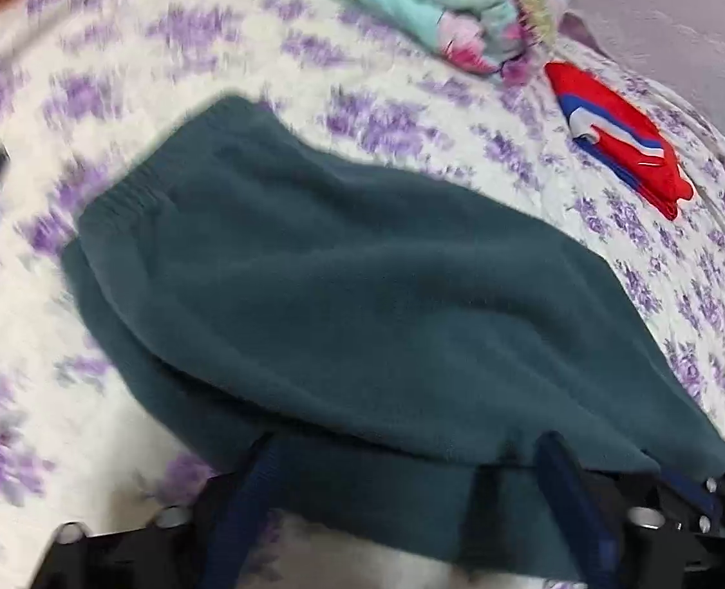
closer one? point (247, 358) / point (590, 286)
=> From the camera's viewpoint, the closer of point (247, 358) and point (590, 286) is point (247, 358).
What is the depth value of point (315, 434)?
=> Relative to the camera, point (315, 434) sits at a depth of 0.118 metres.
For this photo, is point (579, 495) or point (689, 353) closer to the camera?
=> From the camera's viewpoint, the closer of point (579, 495) and point (689, 353) is point (579, 495).
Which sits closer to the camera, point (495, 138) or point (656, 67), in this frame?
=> Weighing point (495, 138) against point (656, 67) for camera distance, the nearer is point (495, 138).
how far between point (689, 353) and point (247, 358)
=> The actual distance between point (689, 353) and point (247, 358) is close to 0.359 metres.
